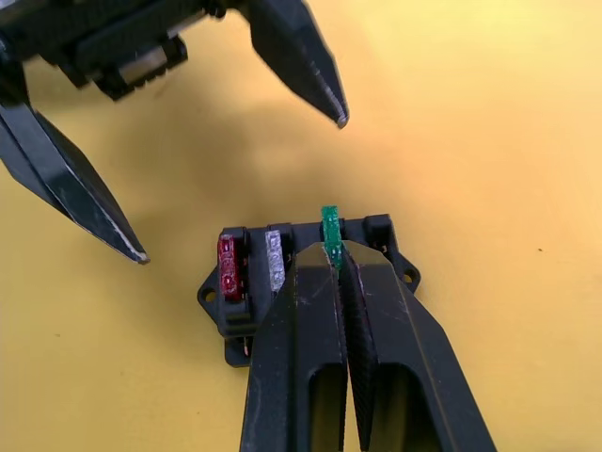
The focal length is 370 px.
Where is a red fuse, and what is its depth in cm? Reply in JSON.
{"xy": [230, 286], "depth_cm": 12.4}
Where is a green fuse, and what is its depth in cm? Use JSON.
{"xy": [333, 242], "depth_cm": 10.2}
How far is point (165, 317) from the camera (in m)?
0.142
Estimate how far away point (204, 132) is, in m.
0.179
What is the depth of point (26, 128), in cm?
9.7
